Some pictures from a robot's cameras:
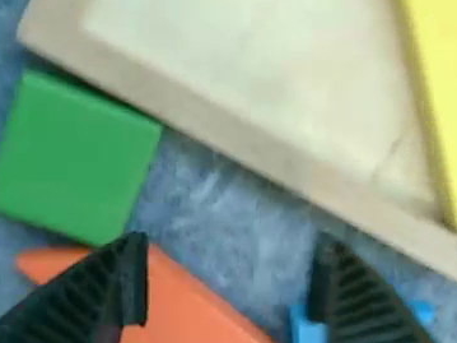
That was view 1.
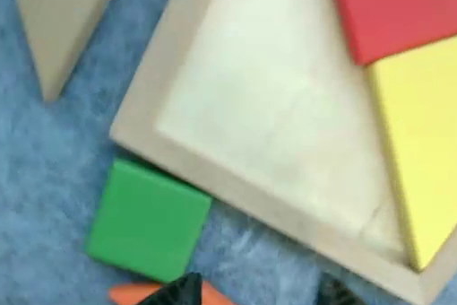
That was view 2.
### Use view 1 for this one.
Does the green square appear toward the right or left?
Left.

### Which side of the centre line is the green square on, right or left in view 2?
Left.

